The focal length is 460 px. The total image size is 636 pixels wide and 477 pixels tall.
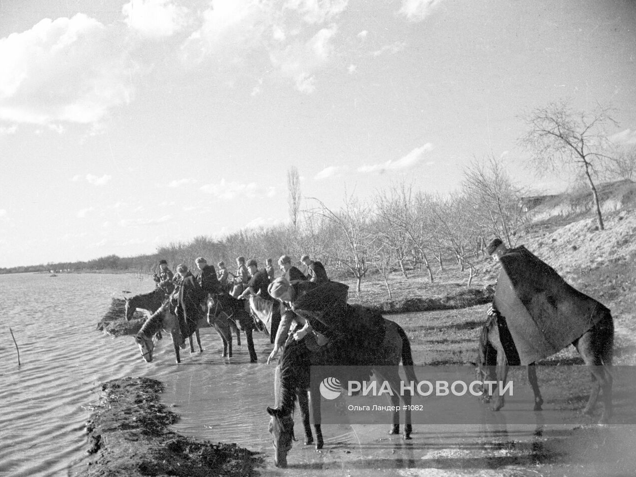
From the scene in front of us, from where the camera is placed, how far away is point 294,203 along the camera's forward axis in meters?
25.0

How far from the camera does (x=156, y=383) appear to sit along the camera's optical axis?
27.5 feet

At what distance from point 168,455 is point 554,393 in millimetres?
4763

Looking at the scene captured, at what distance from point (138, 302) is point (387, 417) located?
9538mm

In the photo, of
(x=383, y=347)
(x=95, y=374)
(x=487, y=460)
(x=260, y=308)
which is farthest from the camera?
(x=95, y=374)

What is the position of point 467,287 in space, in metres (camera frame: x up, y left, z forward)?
(-2.02, -6.15, 19.06)

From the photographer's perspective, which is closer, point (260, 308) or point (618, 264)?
point (260, 308)

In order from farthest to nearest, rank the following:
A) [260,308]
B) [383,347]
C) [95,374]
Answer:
[95,374]
[260,308]
[383,347]

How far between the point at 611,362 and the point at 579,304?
0.66 metres

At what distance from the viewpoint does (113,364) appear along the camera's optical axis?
34.6 ft

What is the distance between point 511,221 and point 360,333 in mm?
22722

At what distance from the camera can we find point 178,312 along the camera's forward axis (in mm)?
10416

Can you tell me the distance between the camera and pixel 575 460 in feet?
13.8

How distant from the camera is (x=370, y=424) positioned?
5.64 meters

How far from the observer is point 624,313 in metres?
9.15

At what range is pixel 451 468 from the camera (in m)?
4.30

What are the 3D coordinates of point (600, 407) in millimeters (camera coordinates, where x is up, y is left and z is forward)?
(-1893, -3157, 5215)

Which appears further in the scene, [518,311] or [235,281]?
[235,281]

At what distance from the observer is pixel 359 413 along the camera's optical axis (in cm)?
597

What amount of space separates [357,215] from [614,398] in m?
20.5

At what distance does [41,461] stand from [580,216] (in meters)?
28.4

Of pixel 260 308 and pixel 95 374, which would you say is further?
pixel 95 374

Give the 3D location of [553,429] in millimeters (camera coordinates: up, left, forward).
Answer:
(-2012, -2483, 4906)
